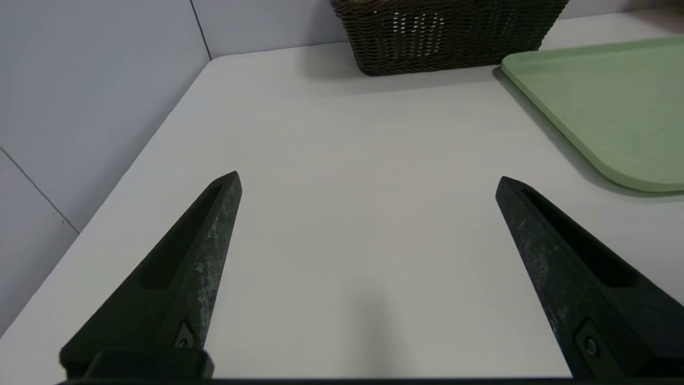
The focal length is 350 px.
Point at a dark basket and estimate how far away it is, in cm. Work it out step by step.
Pixel: (449, 37)
Endpoints: (348, 38), (543, 38)
Span in the image = 543 - 348 = 195 px
Physical span ~ 24.2 cm
Depth = focal length * physical span / span in the image = 350 * 24.2 / 195 = 43.4 cm
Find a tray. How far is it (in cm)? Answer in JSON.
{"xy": [604, 101], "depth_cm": 34.6}
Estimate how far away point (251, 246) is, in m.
0.251
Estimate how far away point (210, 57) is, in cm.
59.8
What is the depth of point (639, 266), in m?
0.206
